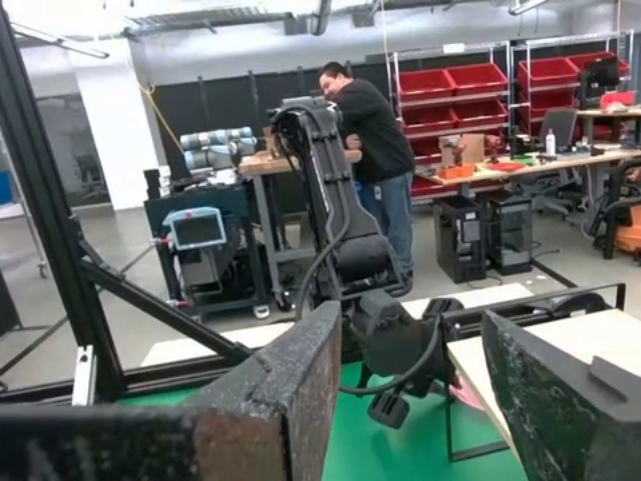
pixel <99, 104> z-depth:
4.64 m
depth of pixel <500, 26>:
4.41 m
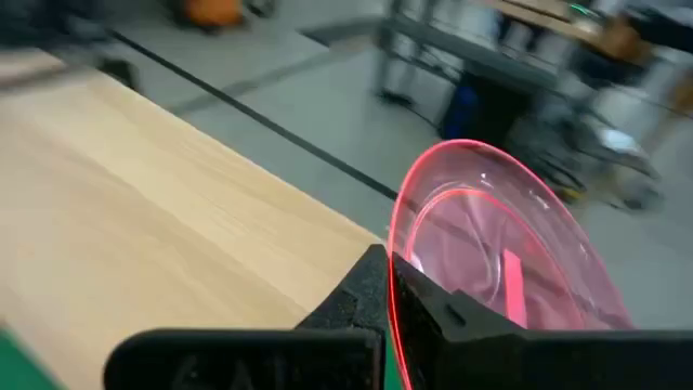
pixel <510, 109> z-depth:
2.04 m
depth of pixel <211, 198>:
0.27 m
